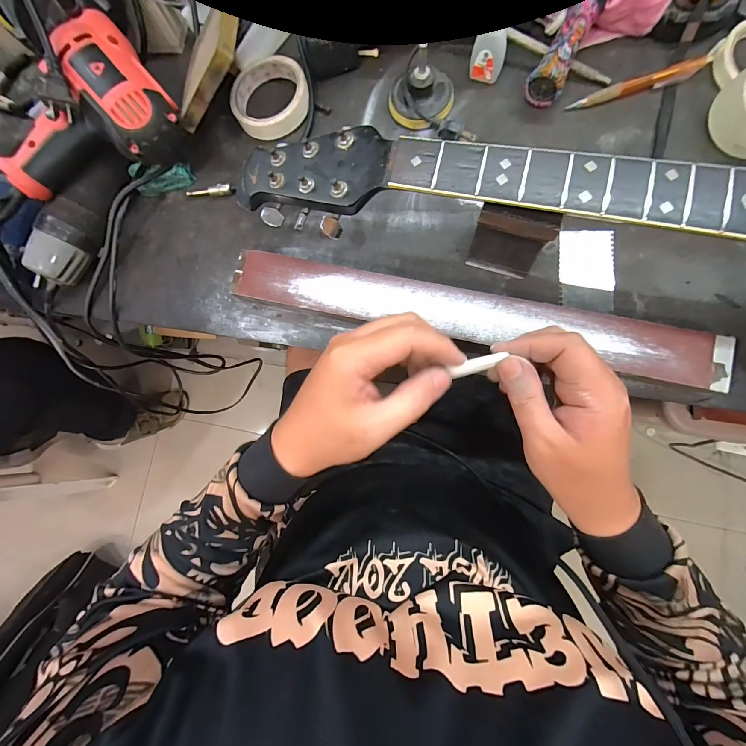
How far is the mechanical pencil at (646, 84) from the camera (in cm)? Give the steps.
Edges: (566, 110), (712, 61)
True span across the line of sight ≈ 16.2 cm
Span in pixels = √((712 - 566)² + (110 - 61)²) = 154 px
Focal length ≈ 330 px
Distance from the camera = focal length · true span / span in pixels = 330 · 16.2 / 154 = 34.7 cm
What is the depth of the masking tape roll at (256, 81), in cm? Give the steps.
Edges: (270, 56), (270, 141)
True span across the line of sight ≈ 10.2 cm
Span in pixels = 141 - 56 = 85 px
Distance from the camera = focal length · true span / span in pixels = 330 · 10.2 / 85 = 39.6 cm
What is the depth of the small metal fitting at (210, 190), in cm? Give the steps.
Edges: (185, 193), (235, 189)
True span across the line of sight ≈ 6.0 cm
Span in pixels = √((235 - 185)² + (193 - 189)²) = 50 px
Distance from the camera = focal length · true span / span in pixels = 330 · 6.0 / 50 = 39.6 cm
